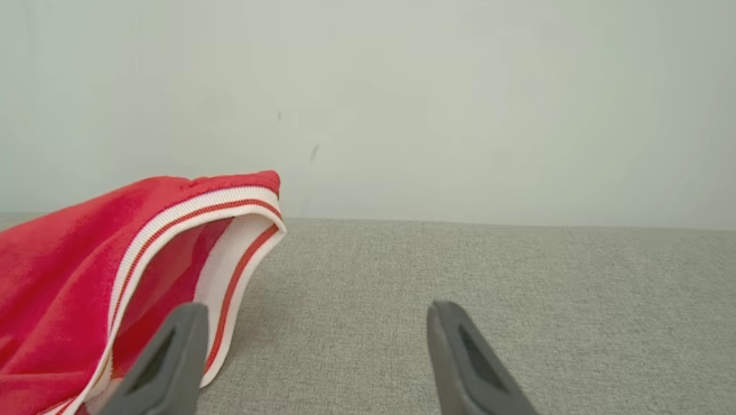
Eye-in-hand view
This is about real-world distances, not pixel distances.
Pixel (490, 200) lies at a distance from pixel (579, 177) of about 8.0 cm.
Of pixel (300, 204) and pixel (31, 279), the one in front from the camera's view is pixel (31, 279).
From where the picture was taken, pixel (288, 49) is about 48.5 cm away.
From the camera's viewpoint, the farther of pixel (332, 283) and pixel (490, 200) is pixel (490, 200).
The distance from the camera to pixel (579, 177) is 51.1 cm.
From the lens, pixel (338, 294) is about 29.4 cm away.
